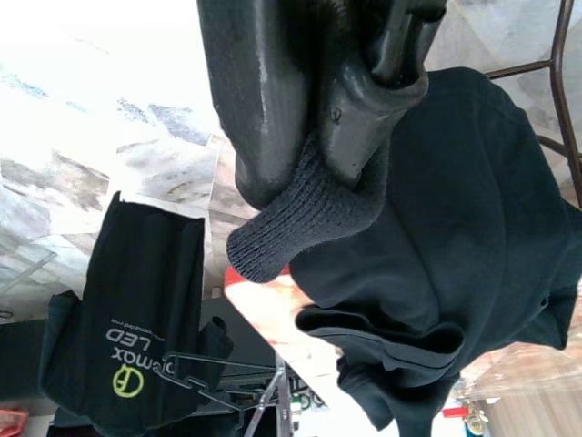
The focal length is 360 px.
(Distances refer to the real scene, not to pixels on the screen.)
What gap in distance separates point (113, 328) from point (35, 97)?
612 millimetres

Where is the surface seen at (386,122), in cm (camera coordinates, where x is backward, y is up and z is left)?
(-6.1, 1.7, -1.6)

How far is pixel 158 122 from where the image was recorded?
0.985 metres

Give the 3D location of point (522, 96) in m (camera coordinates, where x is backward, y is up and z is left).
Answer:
(-0.962, 0.347, -0.623)

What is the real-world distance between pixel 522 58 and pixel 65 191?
1386 millimetres

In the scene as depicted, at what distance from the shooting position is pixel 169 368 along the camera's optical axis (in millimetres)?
860

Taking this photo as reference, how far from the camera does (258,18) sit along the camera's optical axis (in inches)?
2.59

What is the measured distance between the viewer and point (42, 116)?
94.6 centimetres

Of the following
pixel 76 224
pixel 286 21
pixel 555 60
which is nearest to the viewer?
pixel 286 21

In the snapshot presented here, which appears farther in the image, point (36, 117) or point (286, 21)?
point (36, 117)

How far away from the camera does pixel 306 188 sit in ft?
0.210

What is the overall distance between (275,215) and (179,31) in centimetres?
86.8

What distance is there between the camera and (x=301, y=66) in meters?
0.066

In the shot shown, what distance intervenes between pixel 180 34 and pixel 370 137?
34.55 inches

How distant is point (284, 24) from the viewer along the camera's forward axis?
64 mm

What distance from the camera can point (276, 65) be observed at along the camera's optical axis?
0.066m

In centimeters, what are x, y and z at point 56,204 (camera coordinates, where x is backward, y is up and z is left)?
(-123.5, 7.4, 80.9)

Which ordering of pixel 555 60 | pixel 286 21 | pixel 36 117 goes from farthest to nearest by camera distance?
pixel 36 117 → pixel 555 60 → pixel 286 21

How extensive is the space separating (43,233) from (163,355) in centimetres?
85.9

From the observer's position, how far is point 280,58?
66mm

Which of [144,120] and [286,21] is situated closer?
[286,21]

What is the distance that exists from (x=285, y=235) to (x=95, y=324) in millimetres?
902

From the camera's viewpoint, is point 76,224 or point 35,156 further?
point 76,224
